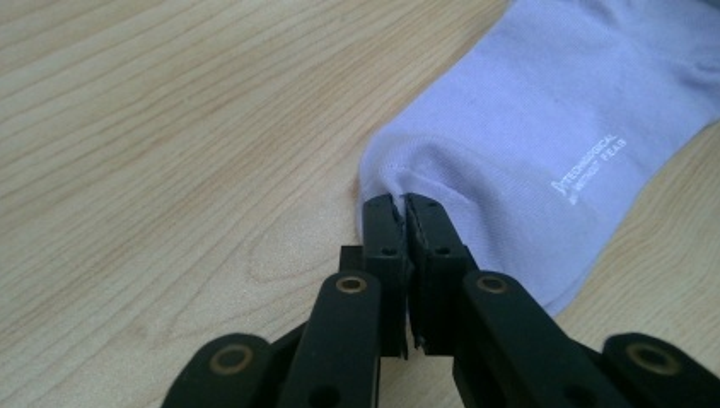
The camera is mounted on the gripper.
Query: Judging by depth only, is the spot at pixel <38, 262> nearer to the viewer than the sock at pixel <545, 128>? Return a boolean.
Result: True
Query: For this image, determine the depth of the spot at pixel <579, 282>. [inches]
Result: 4.4 in
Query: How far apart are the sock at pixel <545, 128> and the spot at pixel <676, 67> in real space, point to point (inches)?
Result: 2.8 in
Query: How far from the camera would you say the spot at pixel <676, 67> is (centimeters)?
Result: 15.1 cm
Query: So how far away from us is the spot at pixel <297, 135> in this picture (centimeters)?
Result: 13.3 cm
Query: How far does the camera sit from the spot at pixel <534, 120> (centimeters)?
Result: 13.6 cm
